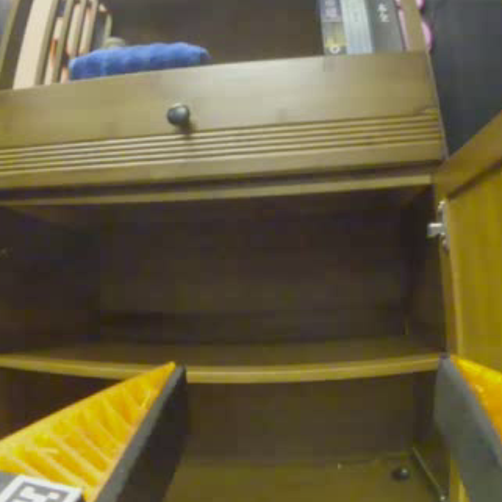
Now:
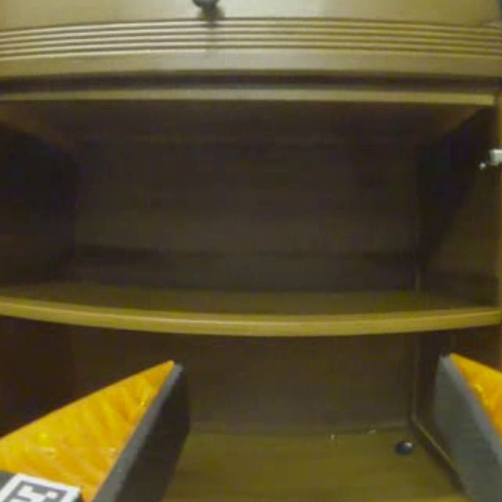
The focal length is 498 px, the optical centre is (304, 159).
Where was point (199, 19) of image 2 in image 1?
[176, 133]
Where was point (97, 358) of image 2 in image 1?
hidden
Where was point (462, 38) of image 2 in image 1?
[400, 128]
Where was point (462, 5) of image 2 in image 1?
[400, 96]
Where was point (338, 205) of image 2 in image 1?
[328, 265]
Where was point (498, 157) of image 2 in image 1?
[434, 229]
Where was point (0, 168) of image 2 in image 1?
[32, 252]
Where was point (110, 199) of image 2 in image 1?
[129, 269]
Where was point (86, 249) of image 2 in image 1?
[112, 313]
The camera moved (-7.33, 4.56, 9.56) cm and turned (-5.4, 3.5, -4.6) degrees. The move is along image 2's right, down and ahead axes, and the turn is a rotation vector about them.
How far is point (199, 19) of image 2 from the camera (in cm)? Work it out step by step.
Same point in image 1: (176, 133)
Lens distortion: too large to triangulate
Depth ≈ 41.1 cm
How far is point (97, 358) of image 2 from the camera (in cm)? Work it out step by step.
Same point in image 1: hidden, so can't triangulate
Depth ≈ 67.1 cm
